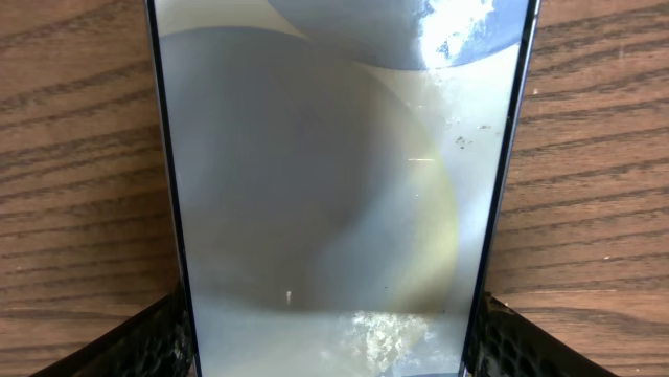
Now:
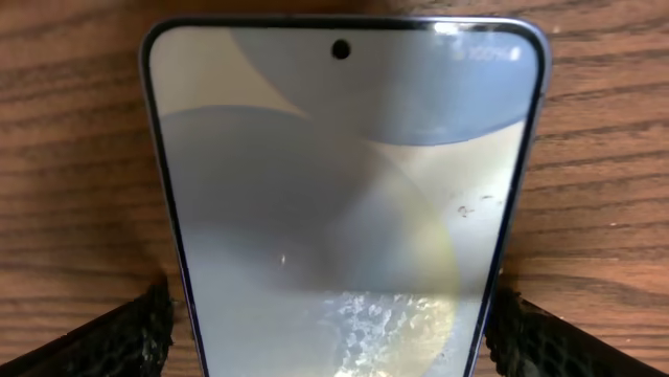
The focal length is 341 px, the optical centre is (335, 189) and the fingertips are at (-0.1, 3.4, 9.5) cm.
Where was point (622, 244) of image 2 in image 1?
[618, 276]
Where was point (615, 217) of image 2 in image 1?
[608, 250]
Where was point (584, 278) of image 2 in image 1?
[586, 309]
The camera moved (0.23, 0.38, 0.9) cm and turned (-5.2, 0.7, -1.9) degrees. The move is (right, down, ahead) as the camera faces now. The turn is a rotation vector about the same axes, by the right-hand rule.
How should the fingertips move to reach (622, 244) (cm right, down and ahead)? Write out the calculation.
Match in image 1: (618, 276)
Lens distortion: small
With the camera's turn undone = (618, 276) rotated by (5.2, -0.7, 1.9) degrees = (603, 252)
Disparity in x = 603 - 622 = -19 px
Pixels from centre = 603 - 335 = 268 px
Depth = (focal length × move right - pixels from centre × move ahead) / disparity = (341 × 0.23 - 268 × 0.9) / (-19) = (78.43 - 241.2) / (-19) = -162.77 / (-19) = 8.6 cm
Right of the camera = (x - centre x) × depth / focal length = (622 - 335) × 8.6 / 341 = 7.2 cm
Down from the camera = (y - centre y) × depth / focal length = (244 - 189) × 8.6 / 341 = 1.4 cm
From the fingertips = (right, down, depth) - fingertips = (7.2, 1.4, 8.6) - (-0.1, 3.4, 9.5) = (7.3, -2.0, -0.9) cm
Between the fingers? no
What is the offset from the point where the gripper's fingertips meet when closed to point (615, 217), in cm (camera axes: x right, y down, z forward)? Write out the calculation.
Match in image 1: (608, 250)
Lens distortion: small
With the camera's turn undone = (608, 250) rotated by (5.2, -0.7, 1.9) degrees = (596, 227)
Disparity in x = 596 - 615 = -19 px
Pixels from centre = 596 - 335 = 261 px
Depth = (focal length × move right - pixels from centre × move ahead) / disparity = (341 × 0.23 - 261 × 0.9) / (-19) = (78.43 - 234.9) / (-19) = -156.47 / (-19) = 8.2 cm
Right of the camera = (x - centre x) × depth / focal length = (615 - 335) × 8.2 / 341 = 6.7 cm
Down from the camera = (y - centre y) × depth / focal length = (217 - 189) × 8.2 / 341 = 0.7 cm
From the fingertips = (right, down, depth) - fingertips = (6.7, 0.7, 8.2) - (-0.1, 3.4, 9.5) = (6.8, -2.7, -1.3) cm
Between the fingers? no
